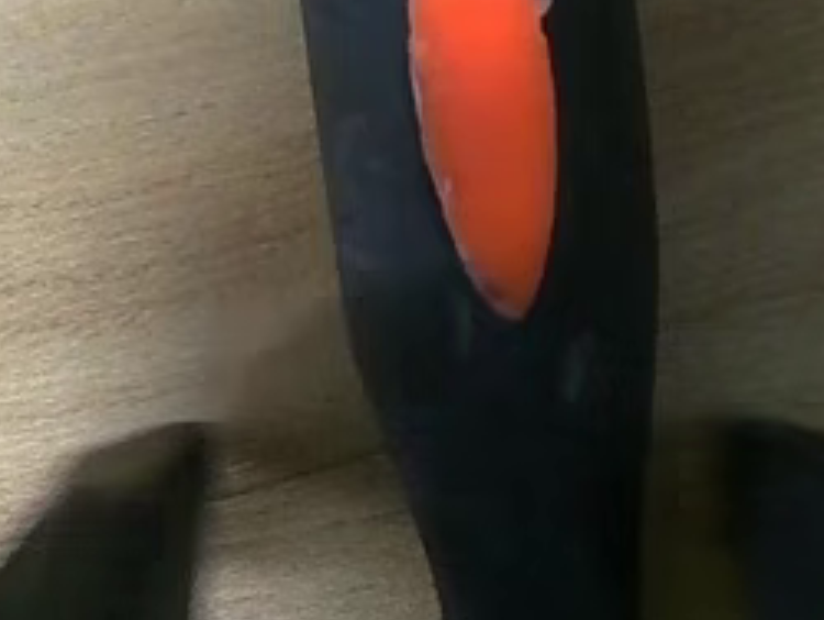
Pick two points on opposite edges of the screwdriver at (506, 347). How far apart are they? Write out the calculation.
True size ≈ 2.2 cm
Edges: (356, 366), (654, 330)
Apparent size = √((654 − 356)² + (366 − 330)²) = 300 px
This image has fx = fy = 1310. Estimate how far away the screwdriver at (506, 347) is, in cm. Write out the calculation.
Distance = focal length × true size / apparent size = 1310 × 2.2 / 300 = 9.6 cm
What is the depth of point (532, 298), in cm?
9.3
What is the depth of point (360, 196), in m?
0.095
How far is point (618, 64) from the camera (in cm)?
9.3
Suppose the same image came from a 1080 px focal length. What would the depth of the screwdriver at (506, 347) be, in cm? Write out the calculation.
Distance = focal length × true size / apparent size = 1080 × 2.2 / 300 = 7.9 cm
